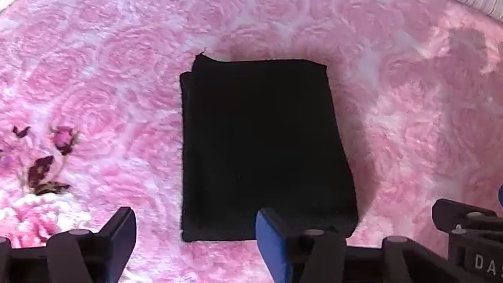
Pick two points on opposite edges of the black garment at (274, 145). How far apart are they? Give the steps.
Physical size ~ 19.7 cm
Endpoints: (182, 148), (341, 143)
Apparent size = sqrt((341 - 182)**2 + (148 - 143)**2) = 159 px
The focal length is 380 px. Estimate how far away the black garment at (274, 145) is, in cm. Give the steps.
Distance = focal length * physical size / apparent size = 380 * 19.7 / 159 = 47.1 cm
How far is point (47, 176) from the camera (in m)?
0.470
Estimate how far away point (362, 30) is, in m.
0.622
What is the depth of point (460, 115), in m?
0.519
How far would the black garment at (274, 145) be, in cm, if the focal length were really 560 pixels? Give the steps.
Distance = focal length * physical size / apparent size = 560 * 19.7 / 159 = 69.4 cm
